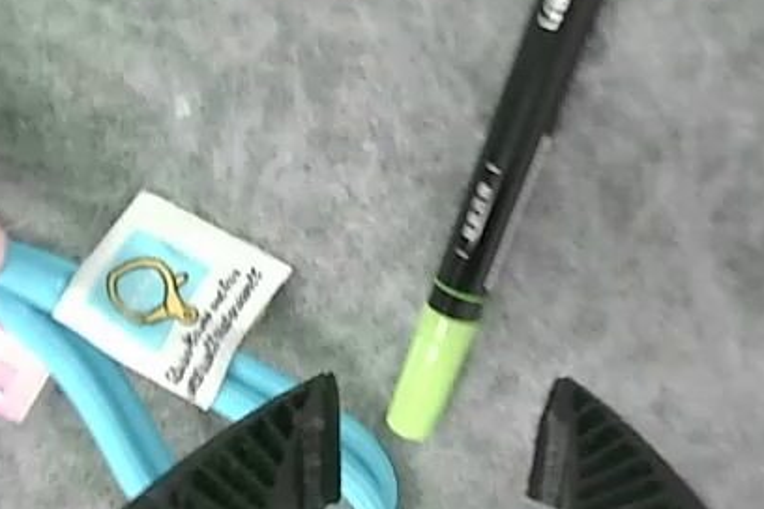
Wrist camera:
how wide would u say the small white tag near <171, 290> is
Answer in centimeters. Tell me briefly. Answer: The span of the small white tag near <171, 290> from edge to edge is 3.0 cm.
